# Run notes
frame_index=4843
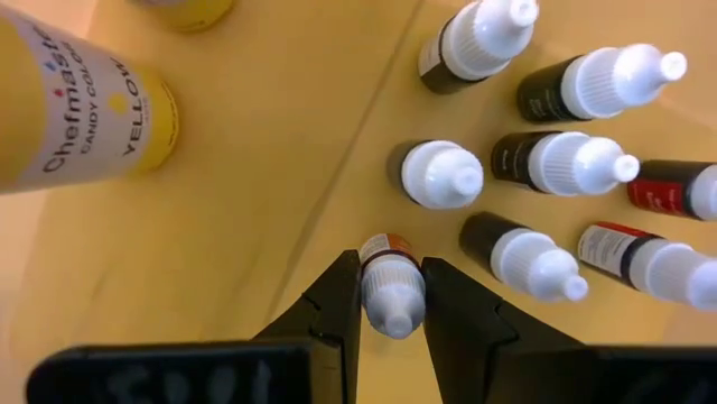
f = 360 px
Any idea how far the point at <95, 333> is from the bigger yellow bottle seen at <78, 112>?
approx. 9.2 centimetres
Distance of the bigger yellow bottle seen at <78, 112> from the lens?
approx. 6.5 centimetres
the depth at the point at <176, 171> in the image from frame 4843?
approx. 11.6 centimetres
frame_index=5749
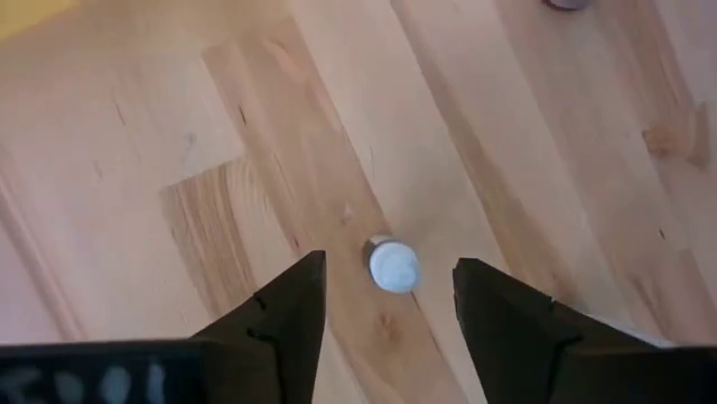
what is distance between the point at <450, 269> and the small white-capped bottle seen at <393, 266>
approx. 5.0 centimetres
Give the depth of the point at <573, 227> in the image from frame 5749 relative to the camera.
approx. 17.5 centimetres
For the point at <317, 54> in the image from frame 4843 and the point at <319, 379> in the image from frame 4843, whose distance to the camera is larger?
the point at <317, 54> in the image from frame 4843
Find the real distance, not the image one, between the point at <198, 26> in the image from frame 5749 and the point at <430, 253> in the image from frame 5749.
approx. 14.3 centimetres
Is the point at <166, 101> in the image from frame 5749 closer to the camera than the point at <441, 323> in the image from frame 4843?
no
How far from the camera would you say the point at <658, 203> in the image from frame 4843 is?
approx. 12.1 centimetres
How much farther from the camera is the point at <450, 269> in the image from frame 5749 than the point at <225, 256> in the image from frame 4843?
4.5 centimetres
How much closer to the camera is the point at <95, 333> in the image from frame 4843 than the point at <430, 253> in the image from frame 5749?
4.5 centimetres
